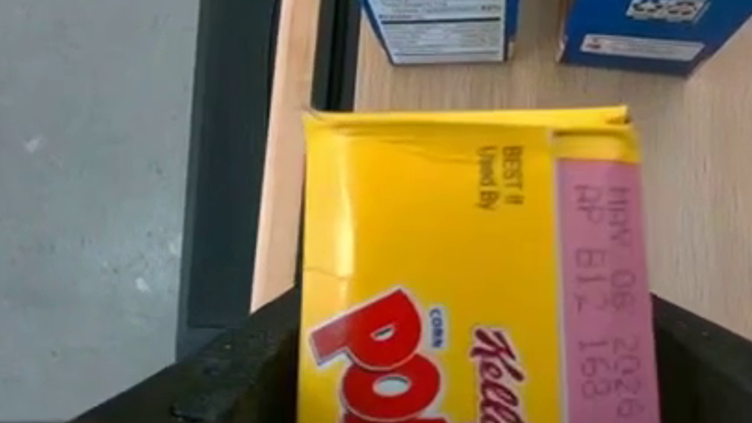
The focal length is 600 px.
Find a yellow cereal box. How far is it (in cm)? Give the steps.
Position in the image: (472, 342)
Opposite edges: (301, 316), (650, 316)
Size in the image = 650 − 301 = 349 px
Real size ≈ 4.1 cm
Depth = focal length × real size / size in the image = 600 × 4.1 / 349 = 7.0 cm
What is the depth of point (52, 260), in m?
1.168
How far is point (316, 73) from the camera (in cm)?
20.6
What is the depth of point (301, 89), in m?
0.206
